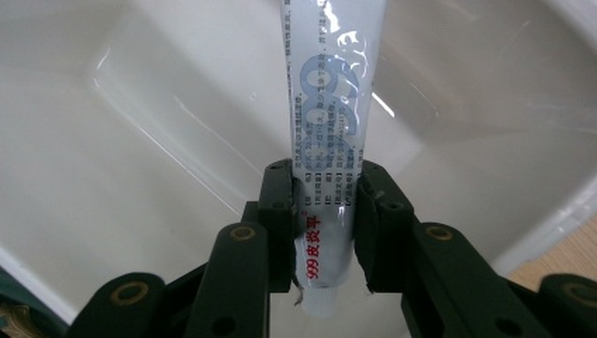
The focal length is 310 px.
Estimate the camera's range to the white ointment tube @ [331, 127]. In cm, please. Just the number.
8.5

